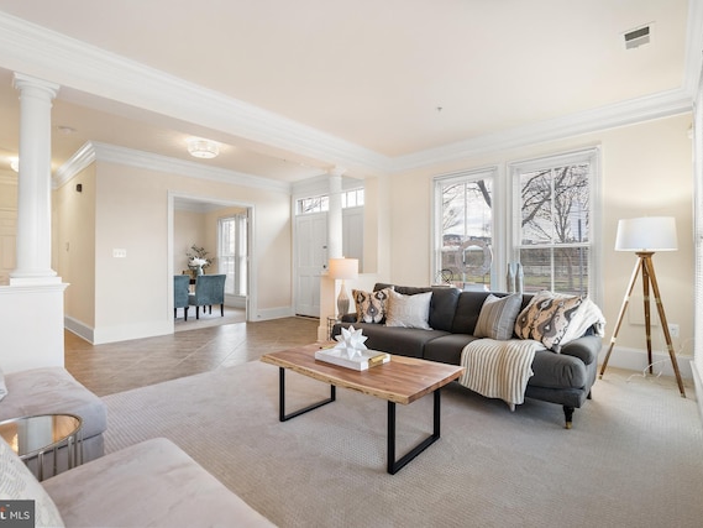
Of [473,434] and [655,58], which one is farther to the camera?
[655,58]

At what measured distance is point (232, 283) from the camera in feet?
30.0

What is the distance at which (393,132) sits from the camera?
4789 mm

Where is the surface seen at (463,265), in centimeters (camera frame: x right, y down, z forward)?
(153, 2, 509)

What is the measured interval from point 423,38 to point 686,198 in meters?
3.02

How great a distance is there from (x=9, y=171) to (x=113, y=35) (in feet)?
18.1

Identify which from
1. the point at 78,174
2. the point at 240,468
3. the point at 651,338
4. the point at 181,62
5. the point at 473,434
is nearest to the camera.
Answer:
the point at 240,468

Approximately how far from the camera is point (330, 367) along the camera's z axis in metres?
2.36

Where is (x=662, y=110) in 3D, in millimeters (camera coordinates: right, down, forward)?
(3106, -1529, 3765)

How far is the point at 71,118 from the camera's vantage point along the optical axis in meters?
4.17

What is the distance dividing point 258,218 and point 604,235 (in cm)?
545

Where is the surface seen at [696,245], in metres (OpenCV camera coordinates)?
(3.15, -0.17, 3.45)

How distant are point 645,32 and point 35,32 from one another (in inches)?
175

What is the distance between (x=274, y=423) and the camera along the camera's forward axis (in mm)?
2531

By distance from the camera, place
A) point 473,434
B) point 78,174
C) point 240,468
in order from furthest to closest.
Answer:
point 78,174 → point 473,434 → point 240,468

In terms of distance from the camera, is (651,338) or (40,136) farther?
(651,338)

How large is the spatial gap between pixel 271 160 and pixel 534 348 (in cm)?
465

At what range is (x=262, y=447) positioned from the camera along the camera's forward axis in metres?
2.21

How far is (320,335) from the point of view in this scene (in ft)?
17.4

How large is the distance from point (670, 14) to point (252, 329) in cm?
587

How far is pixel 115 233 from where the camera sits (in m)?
5.19

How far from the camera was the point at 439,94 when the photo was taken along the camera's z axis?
374 cm

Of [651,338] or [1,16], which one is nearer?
[1,16]
